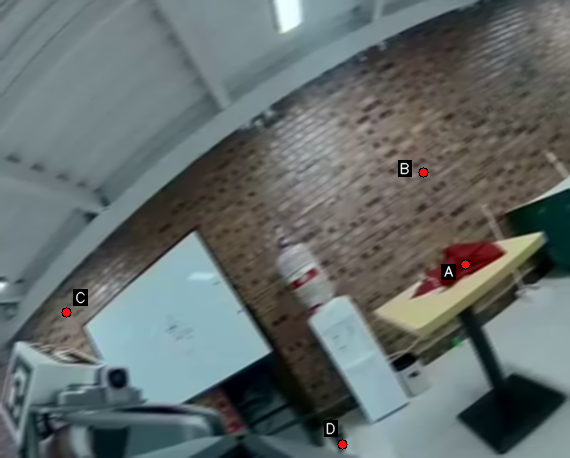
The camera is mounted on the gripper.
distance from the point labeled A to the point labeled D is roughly 1.34 metres
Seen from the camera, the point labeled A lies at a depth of 1.08 metres.
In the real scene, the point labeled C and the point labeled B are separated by 3.56 metres, point to point.
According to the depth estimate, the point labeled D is 1.47 metres from the camera.
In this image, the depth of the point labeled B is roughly 2.23 metres.
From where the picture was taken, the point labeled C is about 2.27 metres away.
